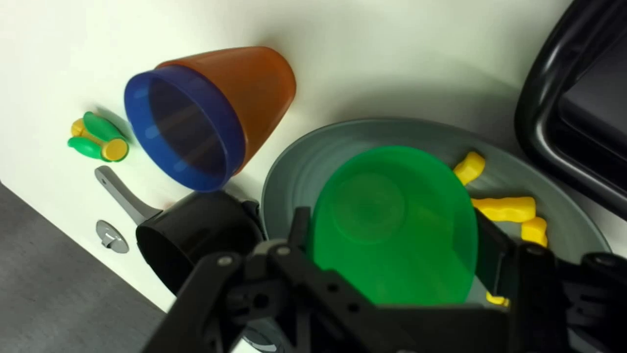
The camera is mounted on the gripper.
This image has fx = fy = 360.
the point at column 464, row 61 depth (from camera) = 19.7 cm
the blue cup at column 223, row 118 distance from the white table at column 382, row 29 = 10.4 cm
d(the plate at column 303, row 181, the point at column 380, row 123) = 10.0 cm
the white table at column 382, row 29 distance to camera = 20.8 cm
depth at the blue cup at column 223, row 118 = 19.1 cm
closest to lens, the plate at column 303, row 181 or the point at column 198, row 204 = the plate at column 303, row 181
